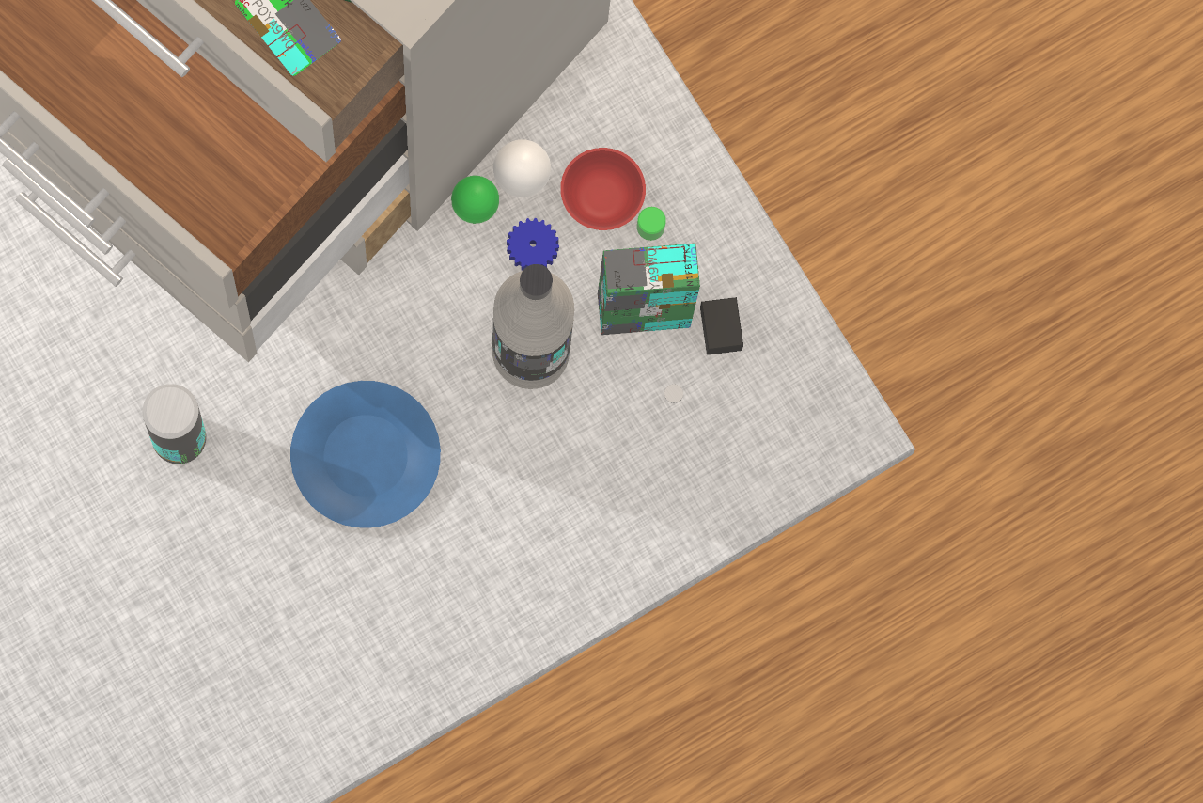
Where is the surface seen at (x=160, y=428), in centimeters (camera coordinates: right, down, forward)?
(-41.6, 2.5, 408.4)

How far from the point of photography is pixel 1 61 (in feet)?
12.774

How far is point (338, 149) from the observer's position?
379.4cm

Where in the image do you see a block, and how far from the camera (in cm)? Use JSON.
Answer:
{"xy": [721, 325], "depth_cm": 423.3}

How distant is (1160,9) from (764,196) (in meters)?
0.531

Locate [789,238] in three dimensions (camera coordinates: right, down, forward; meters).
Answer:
(0.223, -0.193, 5.121)

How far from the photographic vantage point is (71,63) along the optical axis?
3895mm

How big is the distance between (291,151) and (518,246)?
424mm

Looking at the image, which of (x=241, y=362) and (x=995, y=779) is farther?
(x=995, y=779)

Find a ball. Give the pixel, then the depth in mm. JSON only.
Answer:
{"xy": [475, 199], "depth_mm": 4230}

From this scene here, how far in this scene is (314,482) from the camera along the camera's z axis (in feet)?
13.790

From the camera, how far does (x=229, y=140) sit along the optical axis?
12.746ft

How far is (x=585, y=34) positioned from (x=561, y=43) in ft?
0.252

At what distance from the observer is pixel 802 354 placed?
4.256m

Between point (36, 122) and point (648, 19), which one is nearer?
point (36, 122)

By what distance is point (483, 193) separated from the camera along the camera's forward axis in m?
4.232

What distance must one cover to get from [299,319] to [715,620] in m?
0.949

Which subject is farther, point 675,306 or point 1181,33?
point 1181,33

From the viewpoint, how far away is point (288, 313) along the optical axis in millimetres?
4101
